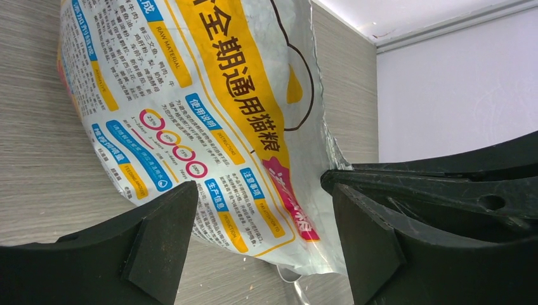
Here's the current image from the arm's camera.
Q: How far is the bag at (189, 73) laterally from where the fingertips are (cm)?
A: left by 4.5
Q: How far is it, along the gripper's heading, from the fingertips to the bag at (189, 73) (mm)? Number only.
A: 63
